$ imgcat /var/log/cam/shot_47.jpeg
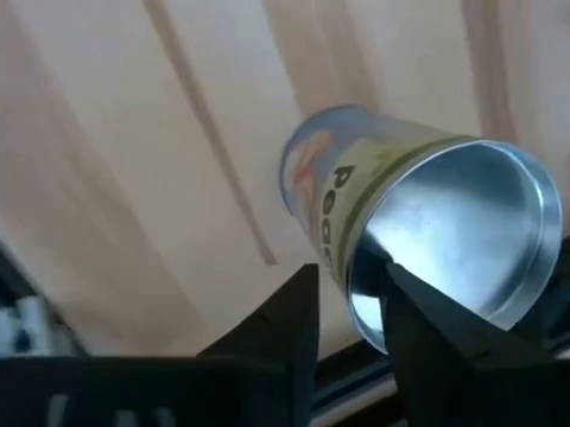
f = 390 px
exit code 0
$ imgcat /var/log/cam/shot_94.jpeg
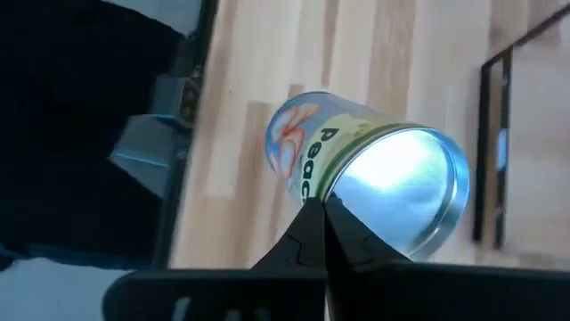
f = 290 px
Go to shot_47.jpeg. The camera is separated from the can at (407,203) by 10.4 cm.
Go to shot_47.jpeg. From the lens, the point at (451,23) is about 16.5 cm away.
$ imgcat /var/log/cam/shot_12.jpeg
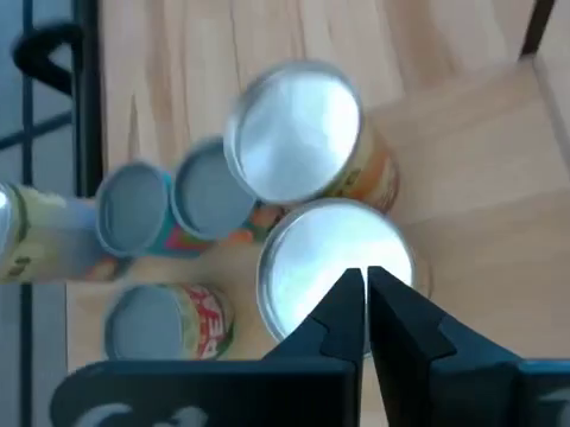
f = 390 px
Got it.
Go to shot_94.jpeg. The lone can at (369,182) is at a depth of 13.0 cm.
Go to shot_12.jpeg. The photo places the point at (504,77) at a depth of 22.9 cm.
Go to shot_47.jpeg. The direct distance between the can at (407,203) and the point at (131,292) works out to 13.2 cm.
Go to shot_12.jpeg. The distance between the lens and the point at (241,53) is 37.6 cm.
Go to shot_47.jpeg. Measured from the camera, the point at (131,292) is 17.8 cm away.
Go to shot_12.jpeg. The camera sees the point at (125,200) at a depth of 27.7 cm.
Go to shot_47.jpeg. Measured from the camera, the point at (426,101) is 17.5 cm away.
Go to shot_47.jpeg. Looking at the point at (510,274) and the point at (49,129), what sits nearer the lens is the point at (510,274).
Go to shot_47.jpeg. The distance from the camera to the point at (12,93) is 14.3 cm.
